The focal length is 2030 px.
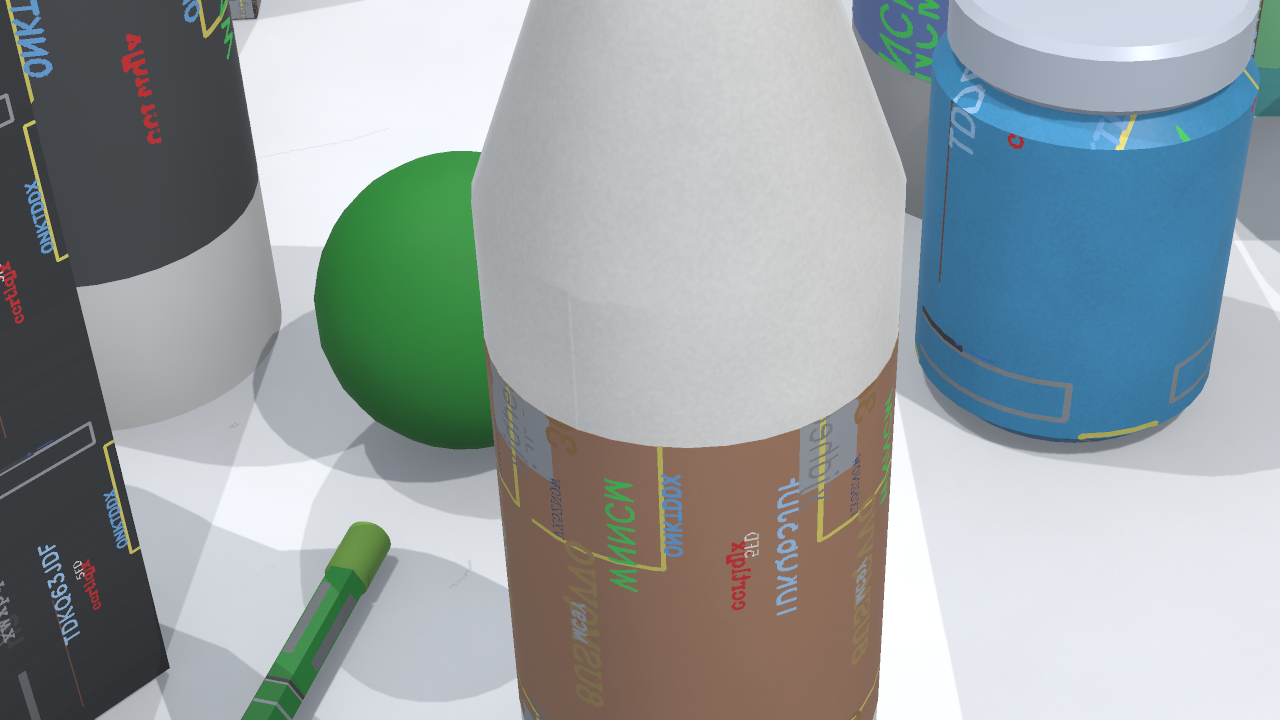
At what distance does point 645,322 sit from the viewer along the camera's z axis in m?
0.258

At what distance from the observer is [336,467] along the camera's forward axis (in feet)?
1.469

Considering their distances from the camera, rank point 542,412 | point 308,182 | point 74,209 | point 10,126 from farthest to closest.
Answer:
point 308,182 > point 74,209 > point 10,126 > point 542,412

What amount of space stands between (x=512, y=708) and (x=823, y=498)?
12.6cm

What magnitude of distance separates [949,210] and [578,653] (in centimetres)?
16.2

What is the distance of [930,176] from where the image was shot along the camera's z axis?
1.416 feet

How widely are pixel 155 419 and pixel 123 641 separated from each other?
8.6 cm

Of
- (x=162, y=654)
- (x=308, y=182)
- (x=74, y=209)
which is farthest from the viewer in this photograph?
(x=308, y=182)

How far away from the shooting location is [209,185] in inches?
17.40

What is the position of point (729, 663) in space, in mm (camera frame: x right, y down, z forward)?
(13, 44, 295)

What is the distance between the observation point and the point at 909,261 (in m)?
0.504

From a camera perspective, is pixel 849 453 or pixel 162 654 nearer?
pixel 849 453

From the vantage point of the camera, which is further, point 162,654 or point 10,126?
point 162,654

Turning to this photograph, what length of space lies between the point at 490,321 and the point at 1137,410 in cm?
20.1

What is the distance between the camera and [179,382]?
459 millimetres

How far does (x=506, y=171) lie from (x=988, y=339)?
19.1 centimetres

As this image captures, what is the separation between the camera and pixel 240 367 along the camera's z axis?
0.471 meters

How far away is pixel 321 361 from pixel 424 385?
0.071 metres

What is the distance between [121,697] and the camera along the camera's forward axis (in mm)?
392

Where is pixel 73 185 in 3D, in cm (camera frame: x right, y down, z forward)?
(-11.8, -3.6, 42.1)

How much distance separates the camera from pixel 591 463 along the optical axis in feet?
0.907

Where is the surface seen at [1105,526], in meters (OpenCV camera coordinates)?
(0.097, 0.035, 0.425)
